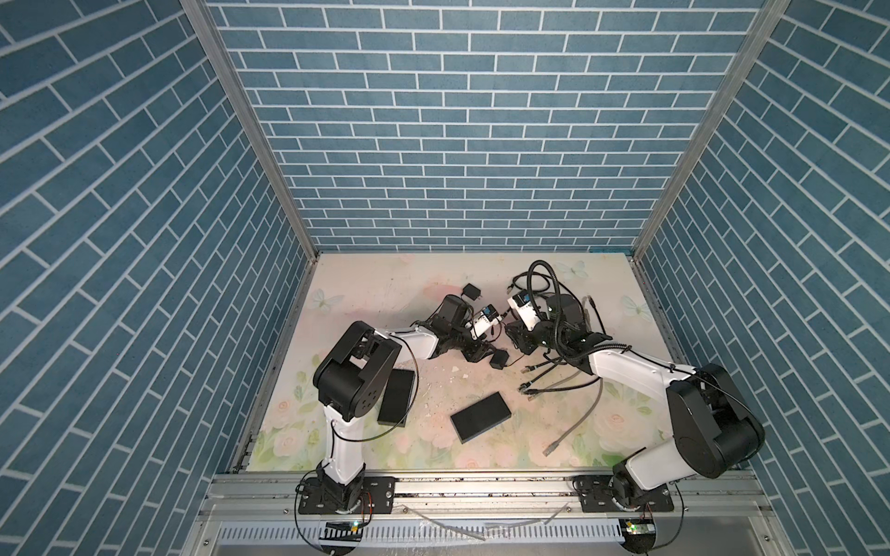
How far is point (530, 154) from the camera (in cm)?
98.5
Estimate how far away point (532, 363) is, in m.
0.964
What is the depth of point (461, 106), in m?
0.882
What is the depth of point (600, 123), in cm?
91.7
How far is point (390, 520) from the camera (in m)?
0.724
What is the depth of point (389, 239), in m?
1.233
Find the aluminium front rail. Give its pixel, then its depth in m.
(495, 495), 0.761 m
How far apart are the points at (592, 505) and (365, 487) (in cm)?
49.6
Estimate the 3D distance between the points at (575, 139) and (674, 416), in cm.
75.5
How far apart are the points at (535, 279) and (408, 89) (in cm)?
68.0
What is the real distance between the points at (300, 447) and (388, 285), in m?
0.529
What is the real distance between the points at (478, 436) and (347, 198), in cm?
81.3
